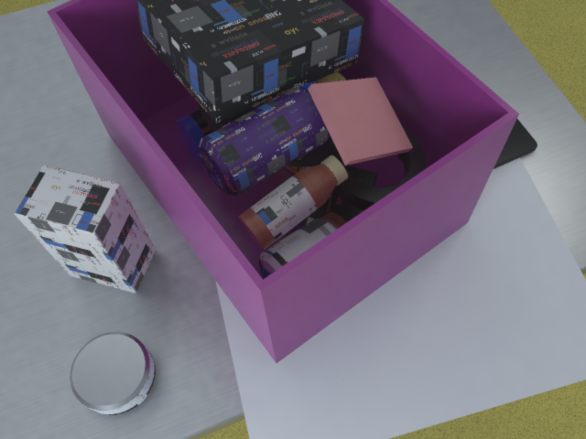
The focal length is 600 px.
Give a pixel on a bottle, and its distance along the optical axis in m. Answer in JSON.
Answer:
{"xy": [292, 201], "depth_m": 0.602}

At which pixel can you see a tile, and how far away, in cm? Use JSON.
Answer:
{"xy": [360, 120], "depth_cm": 60.3}

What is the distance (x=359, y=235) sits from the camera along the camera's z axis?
533mm

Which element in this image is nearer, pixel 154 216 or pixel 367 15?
pixel 367 15

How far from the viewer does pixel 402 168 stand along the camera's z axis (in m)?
0.794

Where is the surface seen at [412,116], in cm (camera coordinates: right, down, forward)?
(14.4, -12.4, 71.3)

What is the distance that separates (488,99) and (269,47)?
0.728 feet

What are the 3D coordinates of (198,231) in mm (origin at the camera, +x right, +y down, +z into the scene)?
(-96, 12, 608)

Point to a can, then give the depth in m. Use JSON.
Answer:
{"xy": [113, 373], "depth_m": 0.644}

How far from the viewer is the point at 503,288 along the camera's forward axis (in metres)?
0.710

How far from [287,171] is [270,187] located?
3.2cm

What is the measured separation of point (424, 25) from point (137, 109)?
1.496 ft

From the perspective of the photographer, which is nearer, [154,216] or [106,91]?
[106,91]

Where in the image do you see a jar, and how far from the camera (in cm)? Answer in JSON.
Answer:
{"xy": [263, 141], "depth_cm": 58.2}

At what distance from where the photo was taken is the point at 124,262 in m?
0.672

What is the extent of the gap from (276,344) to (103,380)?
0.621ft

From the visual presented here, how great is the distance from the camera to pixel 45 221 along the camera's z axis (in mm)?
597

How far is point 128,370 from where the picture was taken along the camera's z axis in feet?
2.116

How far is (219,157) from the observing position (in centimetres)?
57.0

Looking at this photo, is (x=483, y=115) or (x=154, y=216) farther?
(x=154, y=216)

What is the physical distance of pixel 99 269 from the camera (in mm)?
682
